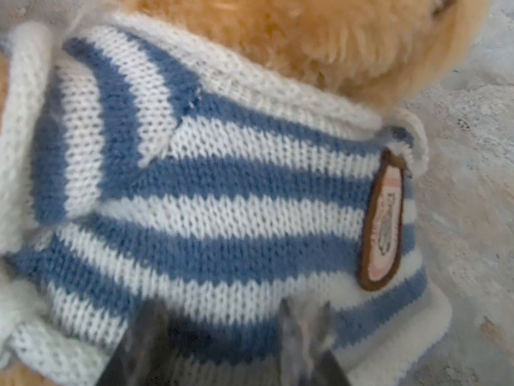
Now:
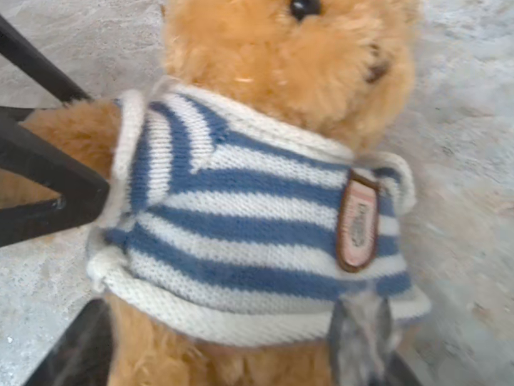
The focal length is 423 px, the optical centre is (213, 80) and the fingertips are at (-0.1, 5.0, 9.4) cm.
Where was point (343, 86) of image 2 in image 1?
[399, 22]
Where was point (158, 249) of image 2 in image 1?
[96, 287]
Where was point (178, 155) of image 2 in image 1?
[116, 137]
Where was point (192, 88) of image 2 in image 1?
[139, 18]
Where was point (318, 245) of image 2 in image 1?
[339, 266]
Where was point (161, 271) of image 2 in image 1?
[105, 325]
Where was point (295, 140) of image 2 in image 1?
[308, 108]
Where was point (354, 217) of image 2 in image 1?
[383, 215]
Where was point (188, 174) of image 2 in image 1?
[135, 168]
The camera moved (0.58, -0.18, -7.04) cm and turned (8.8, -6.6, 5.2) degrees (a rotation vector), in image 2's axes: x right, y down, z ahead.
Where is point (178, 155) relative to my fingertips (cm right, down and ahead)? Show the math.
Same point in image 1: (116, 137)
Lens distortion: small
With the camera's turn undone = (116, 137) rotated by (-8.8, 6.6, -5.2) degrees = (172, 210)
Parallax in y = 210 − 155 = 55 px
Pixels from centre = 210 − 80 = 130 px
Depth = (focal length × move down − pixels from centre × move ahead) ÷ parallax = (423 × (-0.18) − 130 × (-7.04)) ÷ 55 = (-76.14 − (-915.2)) ÷ 55 = 839.06 ÷ 55 = 15.3 cm
Right of the camera ≈ -1.2 cm
Down from the camera ≈ 2.5 cm
Offset = (right, down, depth) − fingertips = (-1.2, 2.5, 15.3) − (-0.1, 5.0, 9.4) = (-1.1, -2.5, 5.9) cm
If I closed now, would that point be between the fingertips? no
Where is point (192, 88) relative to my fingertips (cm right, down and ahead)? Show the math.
Same point in image 1: (139, 18)
Lens distortion: small
With the camera's turn undone = (139, 18) rotated by (-8.8, 6.6, -5.2) degrees = (187, 88)
Parallax in x = 187 − 192 = -5 px, too small to triangulate
Depth by eye ≈ 17.2 cm
Right of the camera = (x − centre x) × depth ÷ focal length = (192 − 213) × 17.2 ÷ 423 = -0.9 cm
Down from the camera = (y − centre y) × depth ÷ focal length = (88 − 80) × 17.2 ÷ 423 = 0.3 cm
Offset = (right, down, depth) − fingertips = (-0.9, 0.3, 17.2) − (-0.1, 5.0, 9.4) = (-0.8, -4.7, 7.8) cm
If I closed now, would that point be between the fingertips? no
